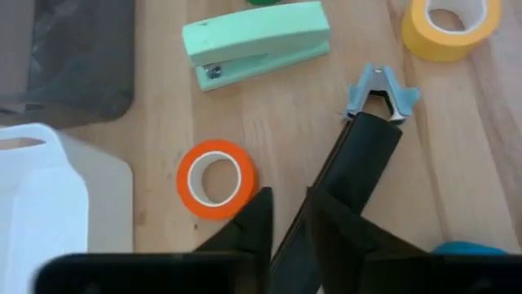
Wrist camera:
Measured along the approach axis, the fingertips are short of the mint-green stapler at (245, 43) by 116 mm.
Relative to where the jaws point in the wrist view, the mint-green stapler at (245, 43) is 63 mm up.
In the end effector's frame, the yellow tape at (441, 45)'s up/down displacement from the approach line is 62 mm up.
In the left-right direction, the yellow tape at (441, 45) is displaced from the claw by 124 mm to the right.
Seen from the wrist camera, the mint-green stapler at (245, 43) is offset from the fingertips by 23 mm to the left.
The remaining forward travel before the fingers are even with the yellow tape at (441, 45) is 116 mm.
